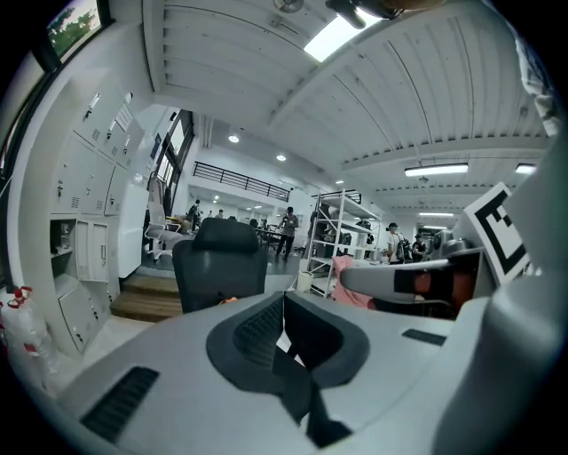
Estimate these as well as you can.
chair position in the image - 220,267
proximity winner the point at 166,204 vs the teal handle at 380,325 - Not found.
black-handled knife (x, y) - Black-handled knife not visible.
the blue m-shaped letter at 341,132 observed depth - Not in frame.
